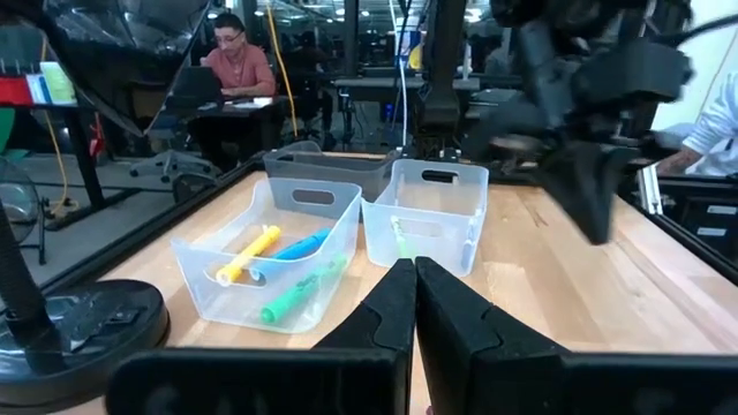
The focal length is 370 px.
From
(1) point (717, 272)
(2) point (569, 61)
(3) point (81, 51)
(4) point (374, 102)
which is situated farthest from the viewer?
(4) point (374, 102)

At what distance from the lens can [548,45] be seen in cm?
32.7

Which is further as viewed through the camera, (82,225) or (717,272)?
(82,225)

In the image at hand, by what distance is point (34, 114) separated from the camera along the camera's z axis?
3373 millimetres

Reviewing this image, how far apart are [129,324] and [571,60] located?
0.427 meters

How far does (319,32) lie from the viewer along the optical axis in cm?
322.5

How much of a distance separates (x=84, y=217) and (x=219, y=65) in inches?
54.46

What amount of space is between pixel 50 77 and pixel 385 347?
110.25 inches

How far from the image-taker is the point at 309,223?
0.519 metres

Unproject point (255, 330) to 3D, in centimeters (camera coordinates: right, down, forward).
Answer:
(-10.7, 10.7, 33.8)

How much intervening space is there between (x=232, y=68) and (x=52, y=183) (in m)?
1.942

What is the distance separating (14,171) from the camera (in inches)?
88.08

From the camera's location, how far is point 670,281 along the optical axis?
16.39 inches

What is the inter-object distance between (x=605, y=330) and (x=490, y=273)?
0.124m

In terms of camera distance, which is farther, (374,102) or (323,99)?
(323,99)

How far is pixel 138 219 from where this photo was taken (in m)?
2.412

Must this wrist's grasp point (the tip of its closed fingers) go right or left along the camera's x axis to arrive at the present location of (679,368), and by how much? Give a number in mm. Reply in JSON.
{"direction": "right", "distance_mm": 18}

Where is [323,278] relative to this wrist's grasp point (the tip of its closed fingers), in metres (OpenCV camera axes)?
(-0.055, 0.041, 0.231)

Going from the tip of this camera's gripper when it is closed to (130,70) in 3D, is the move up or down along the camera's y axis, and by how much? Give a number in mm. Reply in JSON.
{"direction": "up", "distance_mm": 111}

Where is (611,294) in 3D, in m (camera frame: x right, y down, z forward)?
(0.253, 0.087, 0.393)

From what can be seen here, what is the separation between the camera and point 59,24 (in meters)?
0.228

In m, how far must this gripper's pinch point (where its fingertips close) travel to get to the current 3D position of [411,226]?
0.310

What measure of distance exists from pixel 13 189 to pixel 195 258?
2448 mm

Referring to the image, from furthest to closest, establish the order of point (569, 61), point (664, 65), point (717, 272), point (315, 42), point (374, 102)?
point (315, 42) → point (374, 102) → point (717, 272) → point (569, 61) → point (664, 65)

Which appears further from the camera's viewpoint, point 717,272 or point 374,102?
point 374,102

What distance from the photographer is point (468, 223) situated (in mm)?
391

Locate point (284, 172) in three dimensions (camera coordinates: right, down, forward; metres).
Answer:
(-0.134, -0.060, 0.568)
